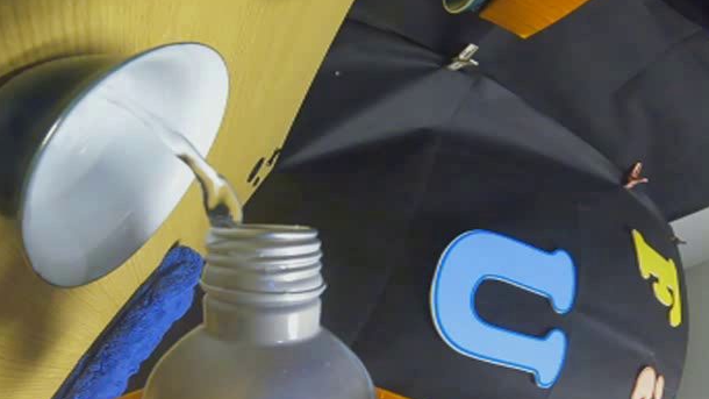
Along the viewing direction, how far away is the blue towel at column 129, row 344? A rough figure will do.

roughly 22 cm

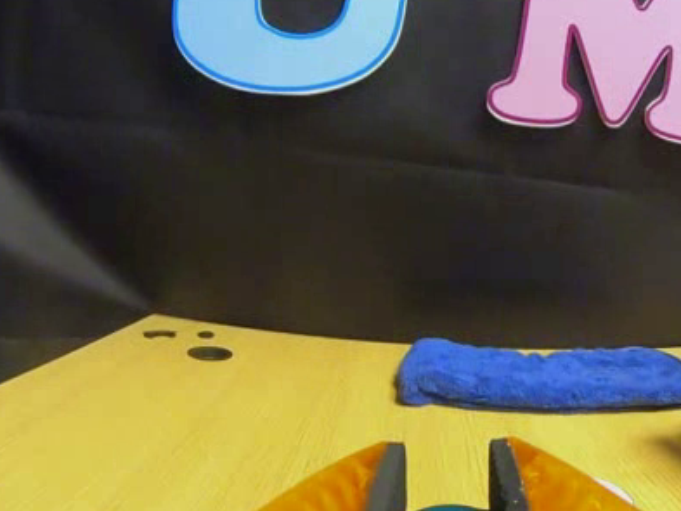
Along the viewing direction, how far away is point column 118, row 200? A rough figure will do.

roughly 74 cm

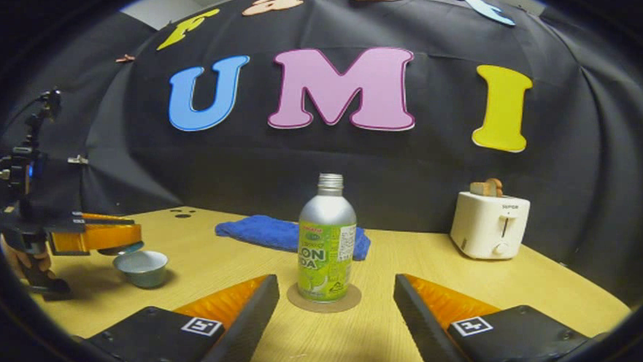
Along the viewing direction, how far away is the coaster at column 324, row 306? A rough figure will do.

roughly 22 cm

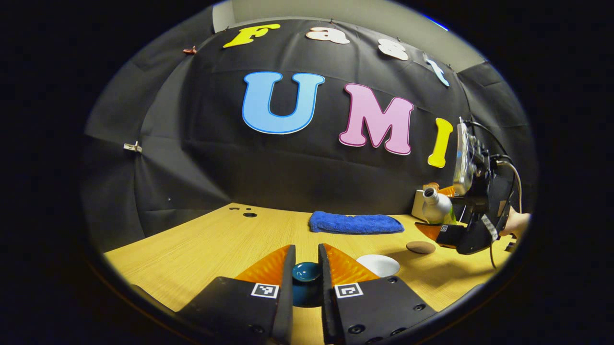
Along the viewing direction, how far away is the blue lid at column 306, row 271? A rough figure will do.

roughly 9 cm

